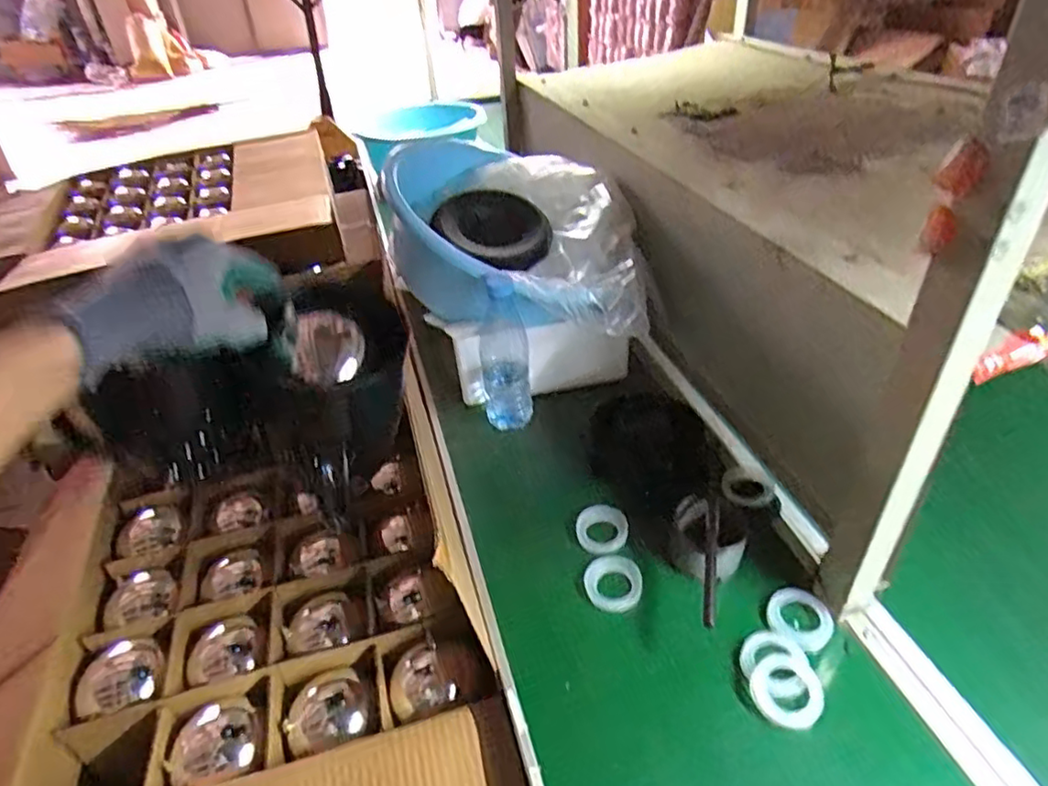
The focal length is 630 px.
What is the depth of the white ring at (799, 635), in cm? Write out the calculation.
Opposite edges: (769, 599), (831, 637)
Physical size ≈ 7.2 cm
Size in pixels = √((831 − 769)² + (637 − 599)²) = 73 px
Distance from the camera = focal length × physical size ÷ size in pixels = 630 × 7.2 ÷ 73 = 62.1 cm
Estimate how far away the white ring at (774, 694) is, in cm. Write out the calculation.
Opposite edges: (787, 654), (787, 729)
Physical size ≈ 6.7 cm
Size in pixels = 729 − 654 = 75 px
Distance from the camera = focal length × physical size ÷ size in pixels = 630 × 6.7 ÷ 75 = 56.3 cm
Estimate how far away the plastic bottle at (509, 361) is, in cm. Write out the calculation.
Opposite edges: (499, 274), (510, 431)
Physical size ≈ 20.4 cm
Size in pixels = √((510 − 499)² + (431 − 274)²) = 157 px
Distance from the camera = focal length × physical size ÷ size in pixels = 630 × 20.4 ÷ 157 = 81.9 cm
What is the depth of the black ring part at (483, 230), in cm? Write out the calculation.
Opposite edges: (442, 202), (547, 254)
Physical size ≈ 16.2 cm
Size in pixels = √((547 − 442)² + (254 − 202)²) = 117 px
Distance from the camera = focal length × physical size ÷ size in pixels = 630 × 16.2 ÷ 117 = 87.2 cm
